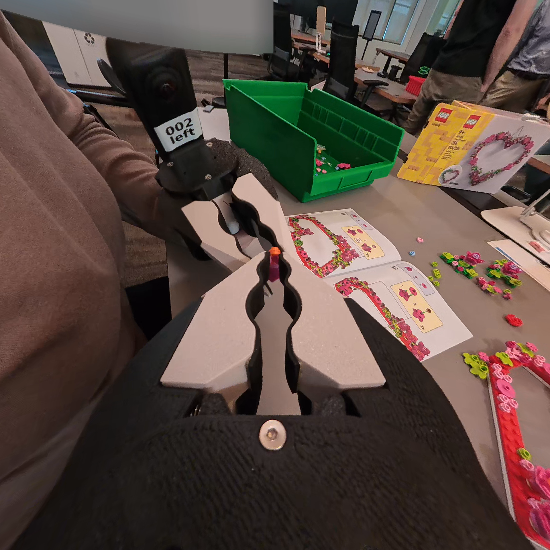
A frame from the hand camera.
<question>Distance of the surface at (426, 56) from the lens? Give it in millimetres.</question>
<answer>Roughly 1855 mm.</answer>
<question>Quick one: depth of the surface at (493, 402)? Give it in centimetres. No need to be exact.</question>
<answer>Roughly 21 cm.</answer>
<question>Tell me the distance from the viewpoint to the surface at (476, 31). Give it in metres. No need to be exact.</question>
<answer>Roughly 1.41 m.</answer>
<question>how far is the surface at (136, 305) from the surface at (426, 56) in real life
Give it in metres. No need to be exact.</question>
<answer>Roughly 2.75 m.</answer>
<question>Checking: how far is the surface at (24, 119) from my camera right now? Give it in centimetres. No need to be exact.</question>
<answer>Roughly 17 cm.</answer>
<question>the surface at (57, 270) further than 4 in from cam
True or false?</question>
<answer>True.</answer>
